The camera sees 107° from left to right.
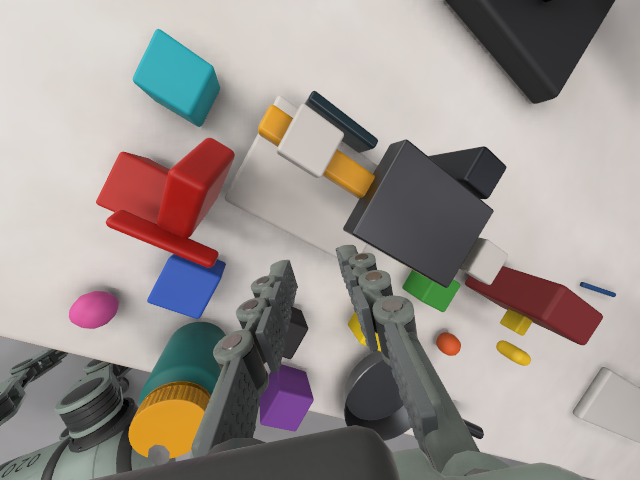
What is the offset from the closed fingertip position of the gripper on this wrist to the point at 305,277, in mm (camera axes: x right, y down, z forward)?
(-20, 33, 226)

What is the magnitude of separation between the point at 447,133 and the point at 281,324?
16.10 inches

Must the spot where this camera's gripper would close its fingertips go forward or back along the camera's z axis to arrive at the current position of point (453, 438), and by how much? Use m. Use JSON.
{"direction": "back", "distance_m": 0.095}

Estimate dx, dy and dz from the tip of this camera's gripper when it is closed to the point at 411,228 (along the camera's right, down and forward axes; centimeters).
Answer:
(6.6, -3.3, 1.7)

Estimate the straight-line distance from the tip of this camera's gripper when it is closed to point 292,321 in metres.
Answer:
0.20

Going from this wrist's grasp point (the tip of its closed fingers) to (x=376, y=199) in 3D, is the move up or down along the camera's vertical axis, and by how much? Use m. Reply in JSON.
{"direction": "up", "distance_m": 0.051}

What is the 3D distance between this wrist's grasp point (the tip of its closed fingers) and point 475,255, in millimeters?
134

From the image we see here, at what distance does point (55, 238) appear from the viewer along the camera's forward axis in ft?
0.92

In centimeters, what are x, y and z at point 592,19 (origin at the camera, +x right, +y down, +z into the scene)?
(41.9, -33.9, 36.6)

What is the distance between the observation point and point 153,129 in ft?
0.93

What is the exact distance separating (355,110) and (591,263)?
667 mm

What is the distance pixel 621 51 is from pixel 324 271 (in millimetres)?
691

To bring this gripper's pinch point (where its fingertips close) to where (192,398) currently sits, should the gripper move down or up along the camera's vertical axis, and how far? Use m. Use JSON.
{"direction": "down", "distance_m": 0.129}

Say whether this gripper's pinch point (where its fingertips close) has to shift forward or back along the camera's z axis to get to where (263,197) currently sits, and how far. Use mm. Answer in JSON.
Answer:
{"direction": "forward", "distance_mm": 146}

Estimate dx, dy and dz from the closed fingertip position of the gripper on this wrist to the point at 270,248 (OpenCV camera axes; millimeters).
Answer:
(-70, -13, 202)

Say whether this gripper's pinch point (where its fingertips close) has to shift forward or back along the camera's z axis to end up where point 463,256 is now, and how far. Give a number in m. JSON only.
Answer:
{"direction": "forward", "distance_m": 0.035}

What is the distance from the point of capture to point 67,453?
1.610ft

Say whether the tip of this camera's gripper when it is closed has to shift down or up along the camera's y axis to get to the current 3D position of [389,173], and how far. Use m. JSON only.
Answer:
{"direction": "up", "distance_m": 0.068}

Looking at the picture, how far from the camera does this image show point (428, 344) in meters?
0.47

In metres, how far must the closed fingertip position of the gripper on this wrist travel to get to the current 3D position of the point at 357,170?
0.08
